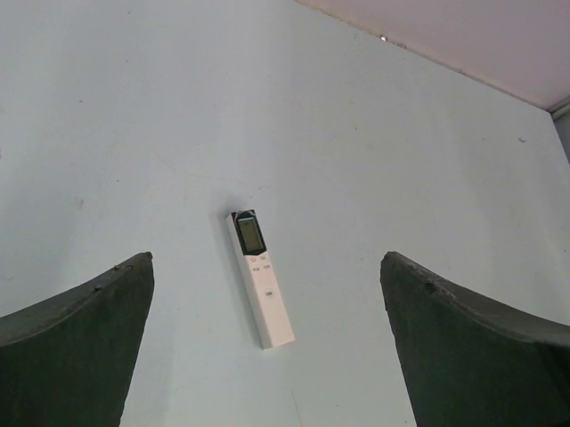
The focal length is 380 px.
Q: From where this photo was taken, how far away is pixel <515, 44> in millimetres? Return JSON.
A: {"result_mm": 799}
Q: Figure out the depth difference between pixel <403, 85> and the closer pixel <142, 97>
(in millimetres) Return JSON.
A: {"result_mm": 254}
Q: Judging from the image, how far is pixel <459, 345> from the remote control near <260, 277> in millimetres? Return JSON.
A: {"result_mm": 332}
Q: Tell me how far into the scene the remote control near <260, 277> sits, measured from the camera. (in millimetres) Return JSON.
A: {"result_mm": 412}
Q: Report the depth value at pixel <470, 356>. (in millimetres) Return JSON.
A: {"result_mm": 84}
Q: How far away from the viewer does pixel <55, 160> sit in millimetres? Return JSON.
A: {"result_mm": 389}
Q: In this image, is pixel <459, 345> over 60 mm away from the camera? Return JSON.
A: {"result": true}
